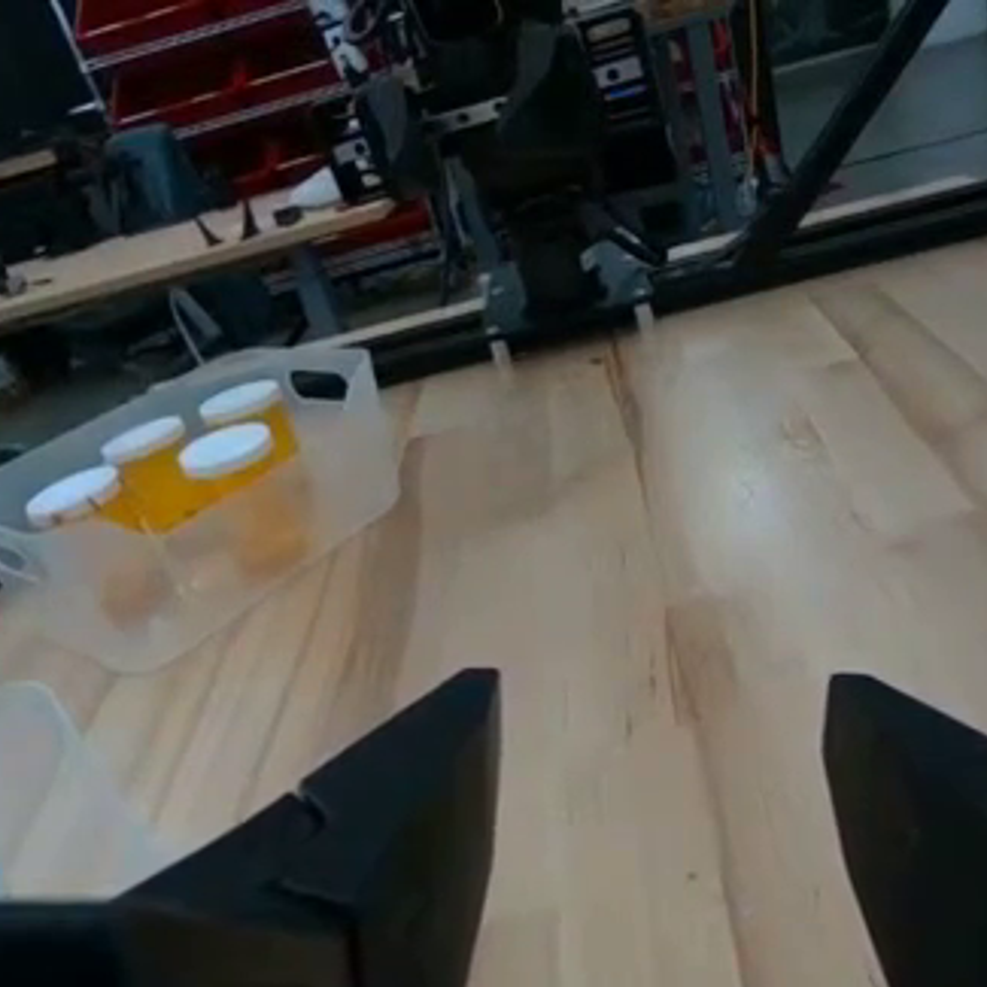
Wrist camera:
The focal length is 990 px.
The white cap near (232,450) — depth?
~482 mm
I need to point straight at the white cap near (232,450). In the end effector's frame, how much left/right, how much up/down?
left 189 mm and down 60 mm
